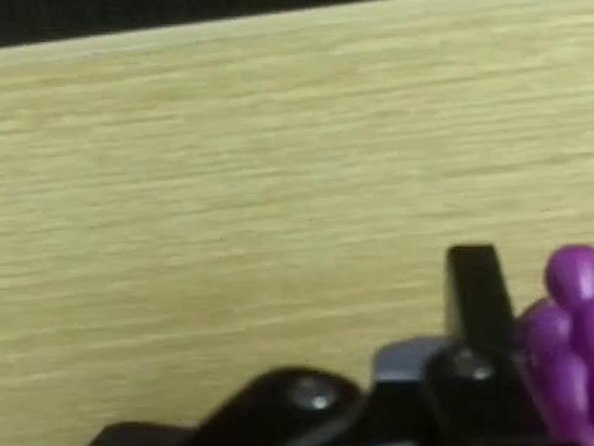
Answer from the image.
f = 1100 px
The surface at (545,377) lies at roughly 15.6 centimetres from the camera.
The camera's distance to the surface at (33,30) comes out to 115.3 centimetres.
Relative to the camera, the surface at (340,226) sits at a depth of 27.6 centimetres.
The estimated distance from the surface at (99,18) to the surface at (33,30) is 7.3 centimetres.
